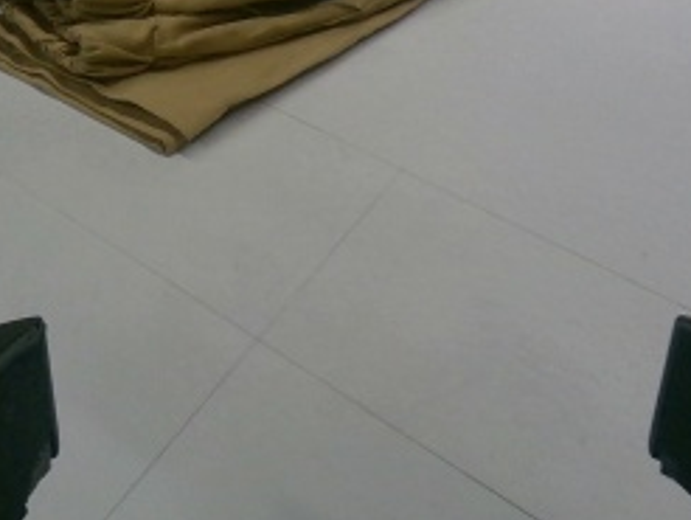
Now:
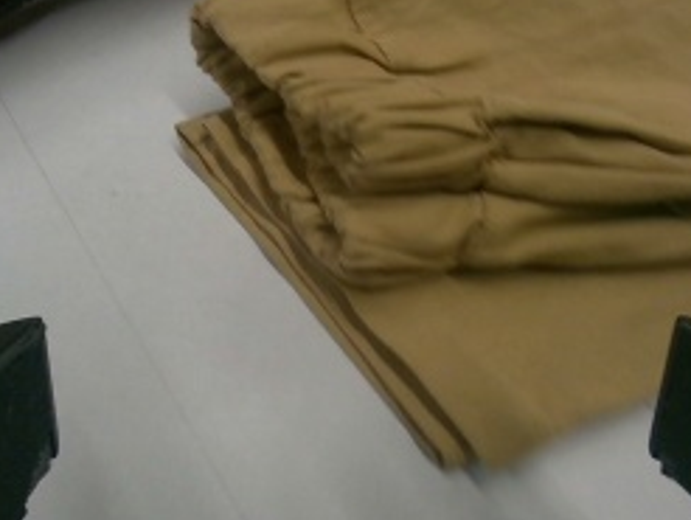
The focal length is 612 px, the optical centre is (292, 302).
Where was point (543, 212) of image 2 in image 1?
[189, 18]
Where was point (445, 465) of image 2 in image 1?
[167, 152]
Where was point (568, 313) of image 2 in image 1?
[218, 70]
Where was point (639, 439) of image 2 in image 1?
[267, 120]
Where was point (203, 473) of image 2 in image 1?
[25, 195]
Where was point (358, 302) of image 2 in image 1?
[100, 88]
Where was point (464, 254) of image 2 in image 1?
[154, 49]
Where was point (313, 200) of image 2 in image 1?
[60, 40]
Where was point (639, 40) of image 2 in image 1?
out of view
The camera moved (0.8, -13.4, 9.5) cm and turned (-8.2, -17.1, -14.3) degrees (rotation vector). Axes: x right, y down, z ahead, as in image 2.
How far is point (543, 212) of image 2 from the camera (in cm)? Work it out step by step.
Same point in image 1: (189, 18)
Lens distortion: small
Corrected for the turn = (189, 18) rotated by (8.2, 17.1, 14.3) degrees = (463, -96)
Disparity in y = -96 - 212 = -308 px
Pixels from centre = -96 - 302 = -398 px
Depth = (focal length * move down - pixels from centre * move ahead) / disparity = (612 * (-13.4) - (-398) * 9.5) / (-308) = (-8200.8 - (-3781)) / (-308) = -4419.8 / (-308) = 14.4 cm
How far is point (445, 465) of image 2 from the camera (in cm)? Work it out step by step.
Same point in image 1: (167, 152)
Lens distortion: small
Corrected for the turn = (167, 152) rotated by (8.2, 17.1, 14.3) degrees = (402, 52)
Disparity in y = 52 - 465 = -413 px
Pixels from centre = 52 - 302 = -250 px
Depth = (focal length * move down - pixels from centre * move ahead) / disparity = (612 * (-13.4) - (-250) * 9.5) / (-413) = (-8200.8 - (-2375)) / (-413) = -5825.8 / (-413) = 14.1 cm
